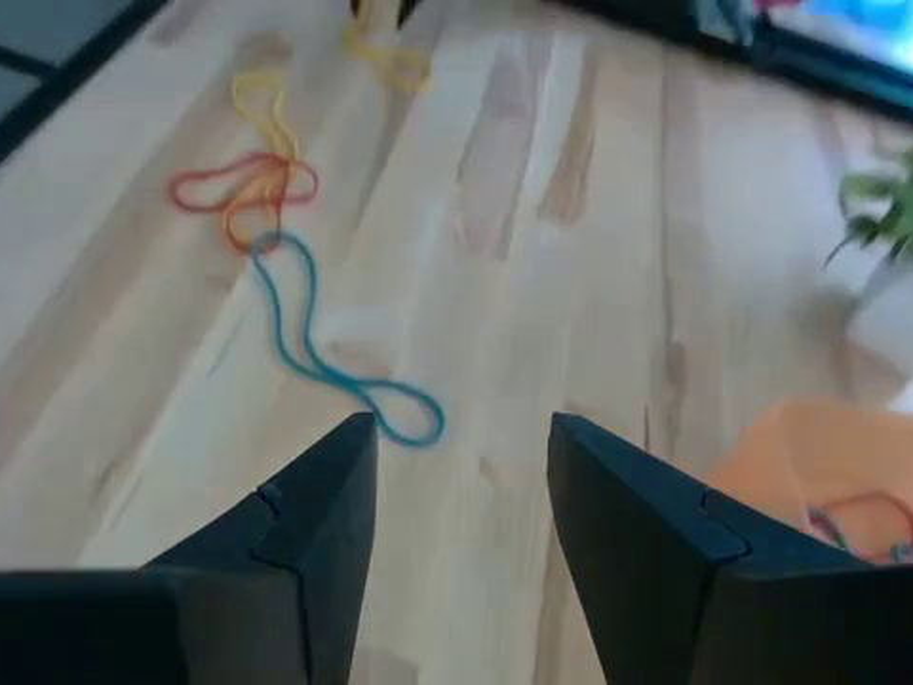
the orange bin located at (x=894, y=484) offset left or right of the jaws: 23.4cm right.
lens-to-orange bin distance: 31.3cm.
Cam-frame gripper up/down to face the orange bin: Down.
